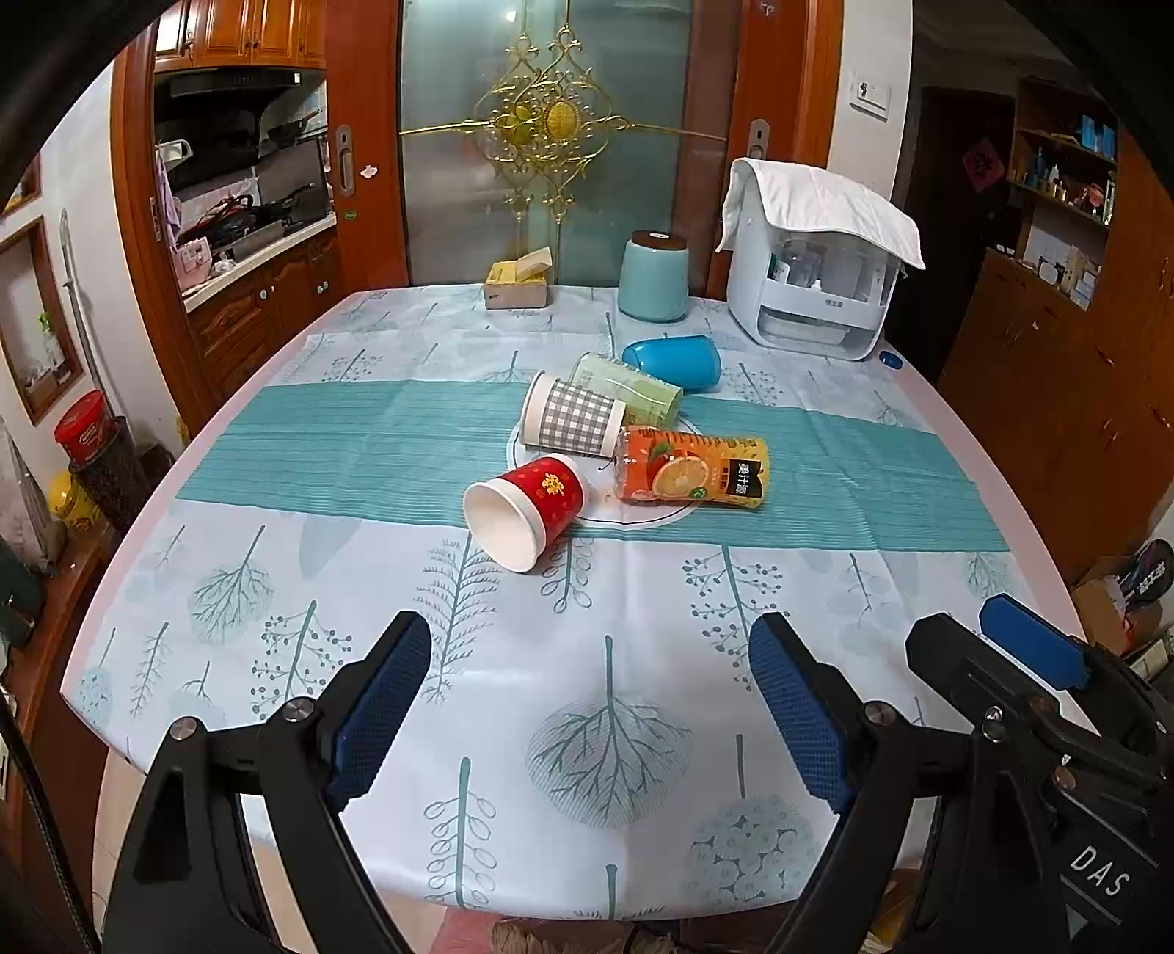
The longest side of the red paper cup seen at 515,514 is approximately 4 inches.
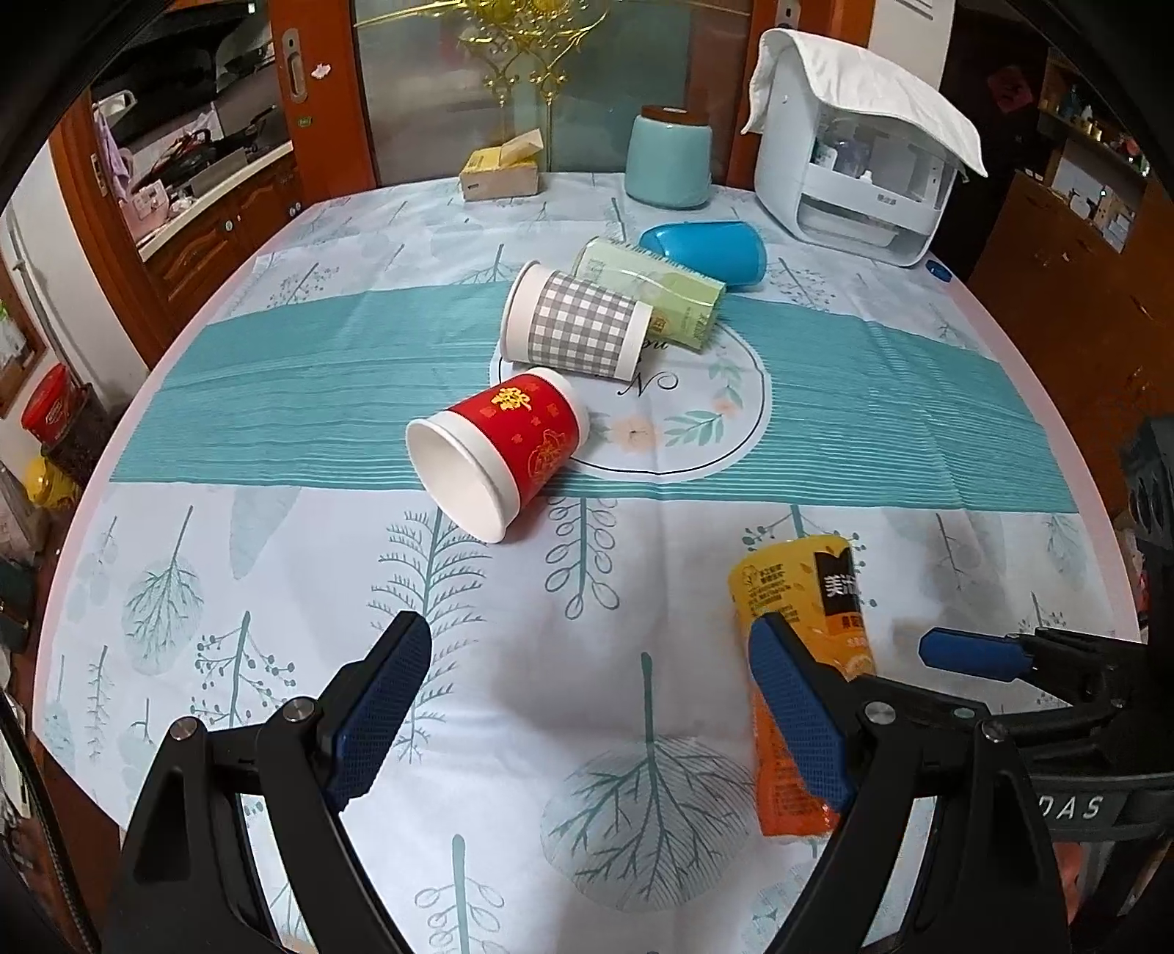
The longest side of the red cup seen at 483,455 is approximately 4 inches.
